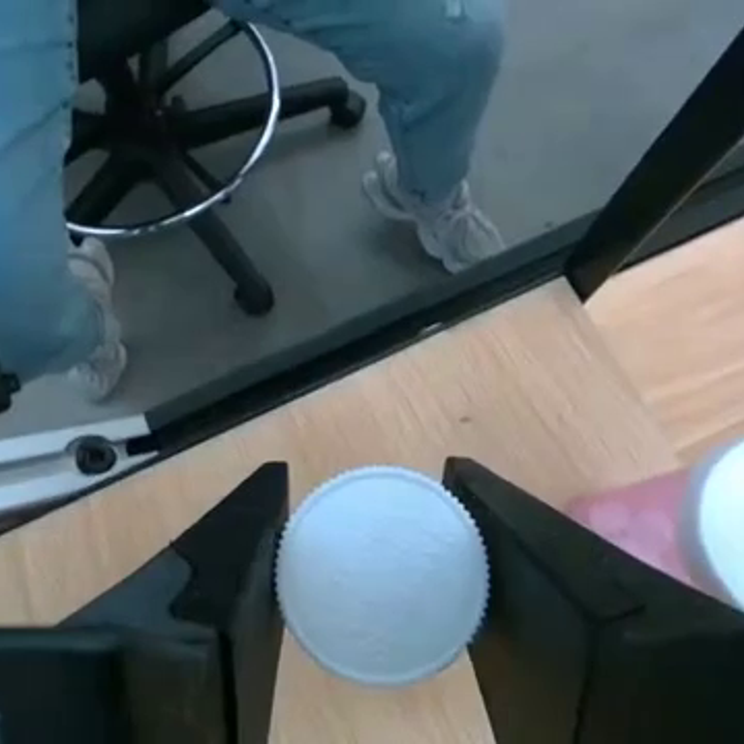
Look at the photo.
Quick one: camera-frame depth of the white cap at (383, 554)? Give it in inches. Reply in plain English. The camera's distance to the white cap at (383, 554) comes out to 3.3 in.
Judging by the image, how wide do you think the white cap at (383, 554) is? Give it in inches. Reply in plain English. The span of the white cap at (383, 554) from edge to edge is 1.0 in.
